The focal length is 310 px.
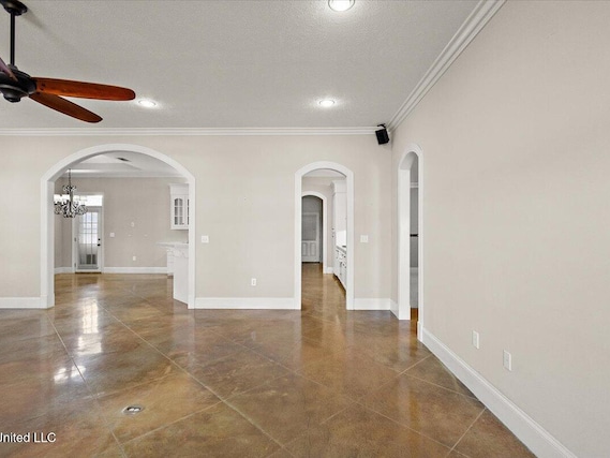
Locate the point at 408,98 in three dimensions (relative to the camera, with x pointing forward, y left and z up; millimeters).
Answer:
(3697, -1251, 1572)

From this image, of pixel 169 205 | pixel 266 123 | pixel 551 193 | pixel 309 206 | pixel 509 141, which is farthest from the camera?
pixel 309 206

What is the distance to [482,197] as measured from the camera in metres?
2.32

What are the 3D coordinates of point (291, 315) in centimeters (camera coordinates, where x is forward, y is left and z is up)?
(459, 21, -130)

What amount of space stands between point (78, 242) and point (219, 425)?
31.1 ft

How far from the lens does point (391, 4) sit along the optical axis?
216 cm

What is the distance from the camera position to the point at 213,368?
9.46ft

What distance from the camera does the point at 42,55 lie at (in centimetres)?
278

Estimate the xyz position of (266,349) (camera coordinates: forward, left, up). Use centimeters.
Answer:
(334, 42, -131)

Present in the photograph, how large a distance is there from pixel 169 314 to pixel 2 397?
230 centimetres

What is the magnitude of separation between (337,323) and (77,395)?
2.90 m

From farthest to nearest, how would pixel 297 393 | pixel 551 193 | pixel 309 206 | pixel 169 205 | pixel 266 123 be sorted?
pixel 309 206, pixel 169 205, pixel 266 123, pixel 297 393, pixel 551 193

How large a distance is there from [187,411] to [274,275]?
9.41 ft

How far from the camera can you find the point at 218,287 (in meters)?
4.97

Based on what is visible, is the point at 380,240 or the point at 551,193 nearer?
the point at 551,193

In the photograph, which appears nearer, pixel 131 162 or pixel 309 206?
pixel 131 162

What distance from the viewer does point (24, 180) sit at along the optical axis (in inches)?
197

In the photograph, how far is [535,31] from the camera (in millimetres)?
1771

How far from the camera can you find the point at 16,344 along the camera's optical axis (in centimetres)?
347

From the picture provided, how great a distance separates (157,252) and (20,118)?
523 centimetres

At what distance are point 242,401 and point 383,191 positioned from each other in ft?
12.0

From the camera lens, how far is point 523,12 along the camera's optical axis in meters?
1.86

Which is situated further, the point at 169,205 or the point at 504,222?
the point at 169,205
